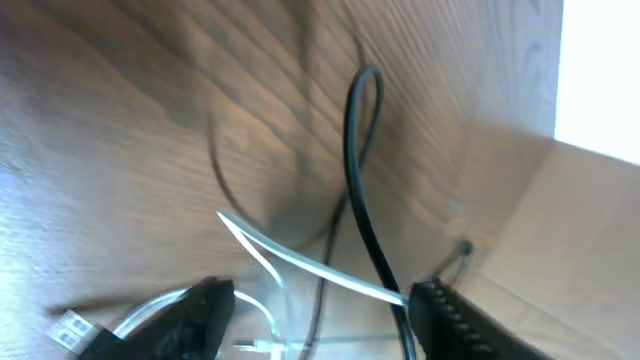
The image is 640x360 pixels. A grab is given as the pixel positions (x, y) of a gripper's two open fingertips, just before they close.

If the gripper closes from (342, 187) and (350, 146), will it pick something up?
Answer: No

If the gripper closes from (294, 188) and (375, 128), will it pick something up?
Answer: No

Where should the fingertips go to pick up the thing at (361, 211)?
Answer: [[328, 174], [361, 165]]

